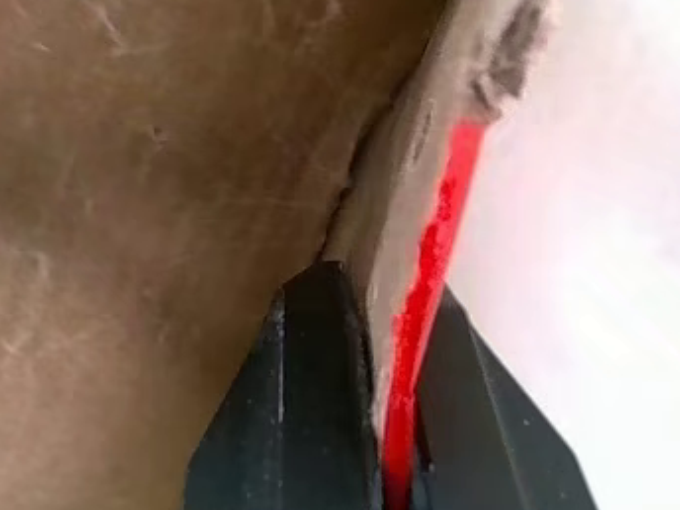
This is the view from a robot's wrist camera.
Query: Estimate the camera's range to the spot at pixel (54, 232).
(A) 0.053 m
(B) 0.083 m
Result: B
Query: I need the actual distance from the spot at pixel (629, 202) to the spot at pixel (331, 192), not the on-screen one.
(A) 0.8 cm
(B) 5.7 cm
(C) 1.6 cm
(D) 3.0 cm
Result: B
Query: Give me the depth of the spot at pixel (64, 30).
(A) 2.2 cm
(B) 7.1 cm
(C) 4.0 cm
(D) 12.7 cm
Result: B
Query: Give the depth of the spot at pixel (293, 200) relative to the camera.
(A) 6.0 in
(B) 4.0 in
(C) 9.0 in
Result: B
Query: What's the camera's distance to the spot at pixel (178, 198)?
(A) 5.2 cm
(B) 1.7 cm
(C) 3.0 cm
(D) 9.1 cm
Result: D
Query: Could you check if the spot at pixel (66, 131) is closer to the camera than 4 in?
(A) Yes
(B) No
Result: A
